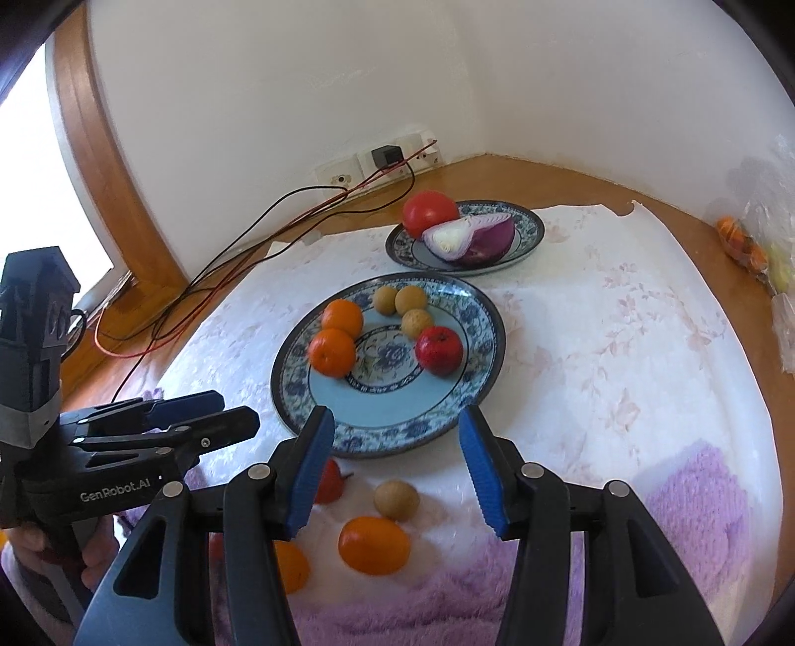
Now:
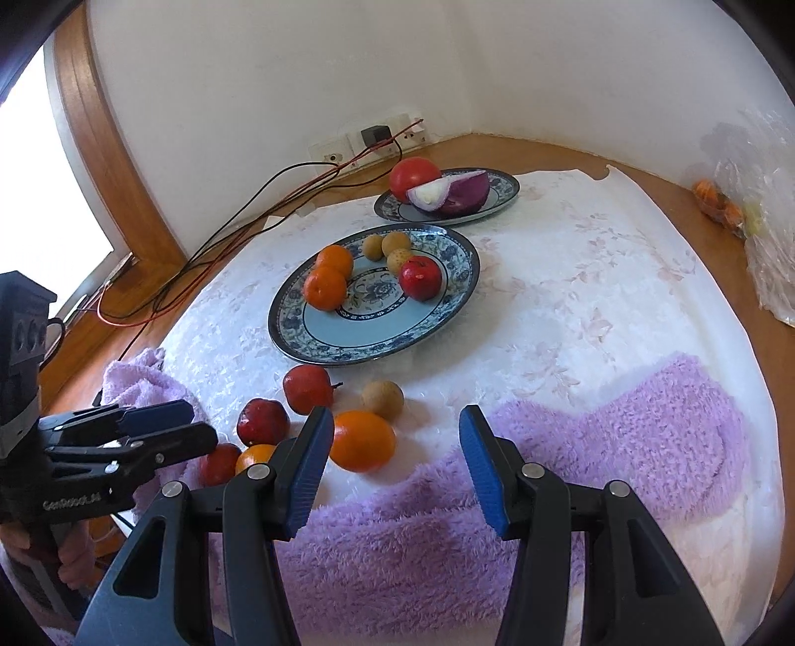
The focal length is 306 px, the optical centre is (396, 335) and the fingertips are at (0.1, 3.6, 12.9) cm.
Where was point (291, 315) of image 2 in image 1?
[296, 377]
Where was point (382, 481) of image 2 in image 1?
[395, 584]
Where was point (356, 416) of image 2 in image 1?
[367, 521]
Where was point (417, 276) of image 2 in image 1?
[436, 351]
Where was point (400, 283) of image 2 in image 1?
[416, 353]
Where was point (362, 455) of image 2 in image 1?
[373, 562]
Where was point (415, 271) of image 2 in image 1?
[434, 345]
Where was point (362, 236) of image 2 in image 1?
[373, 285]
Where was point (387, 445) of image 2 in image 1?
[400, 551]
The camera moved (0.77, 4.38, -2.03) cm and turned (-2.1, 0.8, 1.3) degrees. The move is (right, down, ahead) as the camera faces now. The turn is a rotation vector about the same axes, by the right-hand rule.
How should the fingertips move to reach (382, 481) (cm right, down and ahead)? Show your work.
In image 1: (395, 584)
Lens distortion: too large to triangulate
Estimated depth ≈ 14.2 cm
Right of the camera ≈ -0.7 cm
Down from the camera ≈ 7.4 cm
Offset = (right, down, depth) - fingertips = (-0.7, 7.4, 14.2) - (0.1, 3.6, 12.9) = (-0.8, 3.8, 1.3) cm
Between the fingers? no
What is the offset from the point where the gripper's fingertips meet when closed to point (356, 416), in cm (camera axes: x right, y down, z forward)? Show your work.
In image 1: (367, 521)
Lens distortion: too large to triangulate
Estimated depth ≈ 14.3 cm
Right of the camera = (x - centre x) * depth / focal length = (356 - 396) * 14.3 / 306 = -1.9 cm
Down from the camera = (y - centre y) * depth / focal length = (416 - 335) * 14.3 / 306 = 3.8 cm
Offset = (right, down, depth) - fingertips = (-1.9, 3.8, 14.3) - (0.1, 3.6, 12.9) = (-2.0, 0.2, 1.4) cm
Between the fingers? maybe
